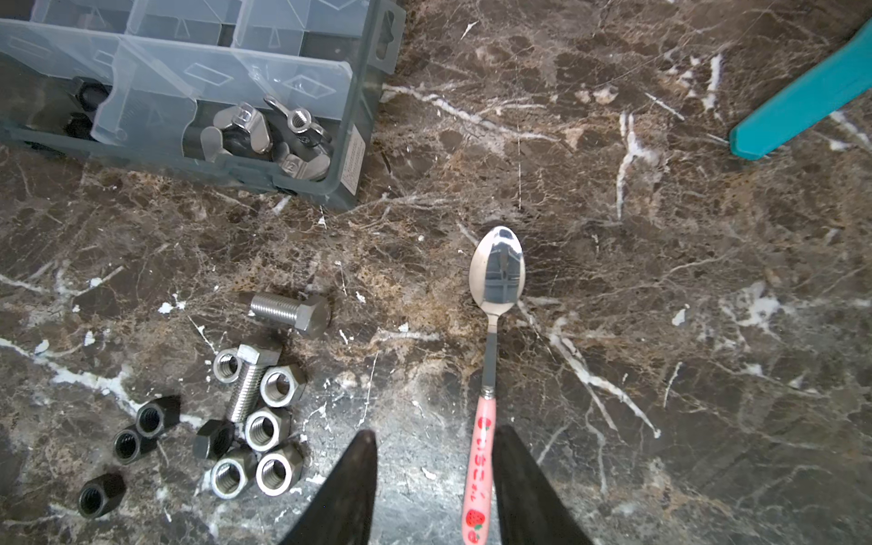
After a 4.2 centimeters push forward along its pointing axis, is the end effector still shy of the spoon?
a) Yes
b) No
a) Yes
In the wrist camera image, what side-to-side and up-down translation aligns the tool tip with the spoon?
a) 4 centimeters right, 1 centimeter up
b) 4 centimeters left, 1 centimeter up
a) 4 centimeters right, 1 centimeter up
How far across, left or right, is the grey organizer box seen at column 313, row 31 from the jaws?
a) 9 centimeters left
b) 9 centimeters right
a) 9 centimeters left
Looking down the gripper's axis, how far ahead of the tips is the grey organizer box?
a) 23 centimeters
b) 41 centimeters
a) 23 centimeters
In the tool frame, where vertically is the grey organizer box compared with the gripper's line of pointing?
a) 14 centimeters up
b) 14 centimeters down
a) 14 centimeters up
